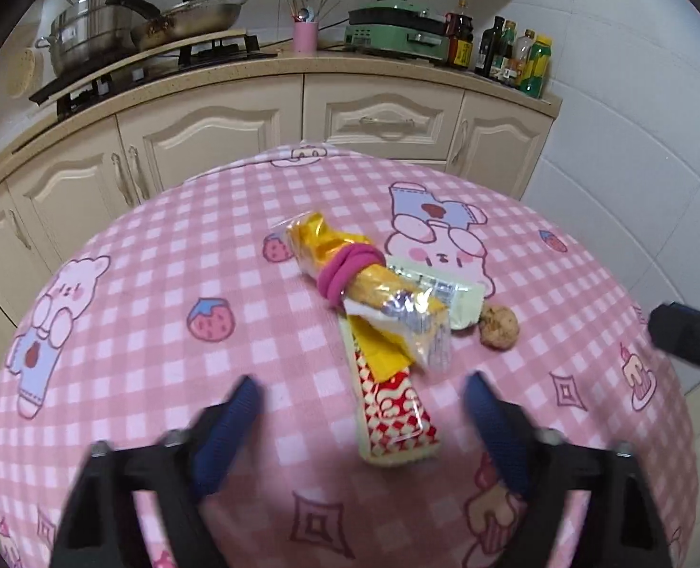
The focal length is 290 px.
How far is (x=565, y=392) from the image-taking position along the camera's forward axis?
12.4cm

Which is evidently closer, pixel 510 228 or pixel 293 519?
pixel 293 519

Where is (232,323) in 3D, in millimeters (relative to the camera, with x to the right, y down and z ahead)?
(-61, 20, 143)

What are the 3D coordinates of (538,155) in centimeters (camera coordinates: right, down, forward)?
(65.9, -46.8, 81.3)

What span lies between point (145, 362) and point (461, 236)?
221 millimetres

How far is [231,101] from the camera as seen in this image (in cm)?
47.6

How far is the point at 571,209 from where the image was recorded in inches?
29.59

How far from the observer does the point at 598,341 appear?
5.86 inches

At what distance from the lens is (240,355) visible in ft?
0.429

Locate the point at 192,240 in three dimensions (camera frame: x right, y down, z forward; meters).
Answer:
(-0.111, -0.032, 0.184)

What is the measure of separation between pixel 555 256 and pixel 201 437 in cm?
26.7

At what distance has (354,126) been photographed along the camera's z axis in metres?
0.611

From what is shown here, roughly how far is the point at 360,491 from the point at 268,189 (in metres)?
0.222

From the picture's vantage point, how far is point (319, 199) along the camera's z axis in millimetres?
223

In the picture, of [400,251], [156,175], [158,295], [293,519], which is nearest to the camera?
[293,519]

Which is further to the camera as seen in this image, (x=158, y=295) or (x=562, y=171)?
(x=562, y=171)

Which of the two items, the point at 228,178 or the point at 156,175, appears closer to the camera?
the point at 228,178

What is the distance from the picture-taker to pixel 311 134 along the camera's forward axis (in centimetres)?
59.6

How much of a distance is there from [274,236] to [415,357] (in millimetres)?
123

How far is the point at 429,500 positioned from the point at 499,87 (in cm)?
89.1

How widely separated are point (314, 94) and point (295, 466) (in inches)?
25.21

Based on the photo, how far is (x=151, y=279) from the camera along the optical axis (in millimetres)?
158

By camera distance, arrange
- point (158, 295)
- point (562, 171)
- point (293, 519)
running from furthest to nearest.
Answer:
point (562, 171) > point (158, 295) > point (293, 519)
